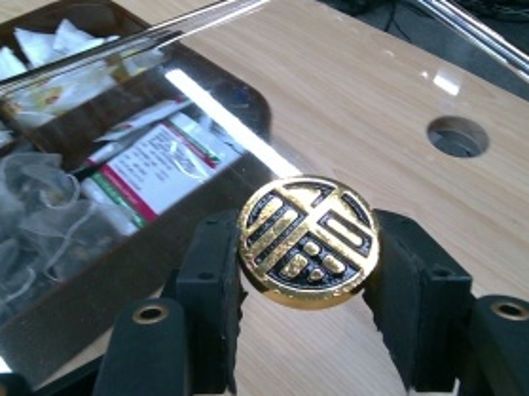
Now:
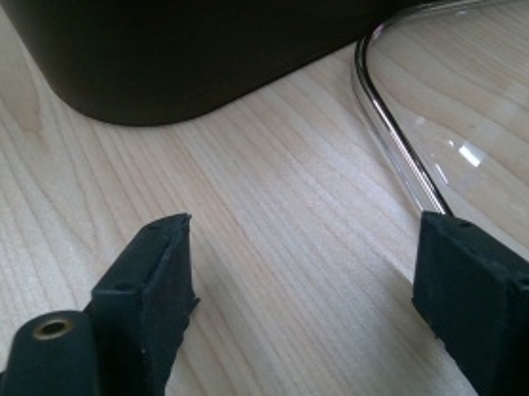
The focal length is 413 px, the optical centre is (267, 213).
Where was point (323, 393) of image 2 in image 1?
out of view
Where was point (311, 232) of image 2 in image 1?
out of view
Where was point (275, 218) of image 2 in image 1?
out of view
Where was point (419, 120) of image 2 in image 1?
hidden
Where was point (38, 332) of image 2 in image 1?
on the gripper
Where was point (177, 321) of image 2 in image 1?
on the gripper
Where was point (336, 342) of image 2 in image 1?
out of view
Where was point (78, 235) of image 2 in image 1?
out of view
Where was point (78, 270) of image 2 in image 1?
out of view
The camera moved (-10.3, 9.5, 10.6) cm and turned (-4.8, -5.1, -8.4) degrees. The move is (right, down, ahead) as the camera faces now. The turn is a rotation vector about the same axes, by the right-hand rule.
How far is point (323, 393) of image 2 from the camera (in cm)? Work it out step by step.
Match in image 1: out of view, so can't triangulate
Depth ~ 9.4 cm
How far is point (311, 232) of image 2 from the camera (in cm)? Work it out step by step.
Match in image 1: out of view, so can't triangulate
Depth ~ 11.5 cm
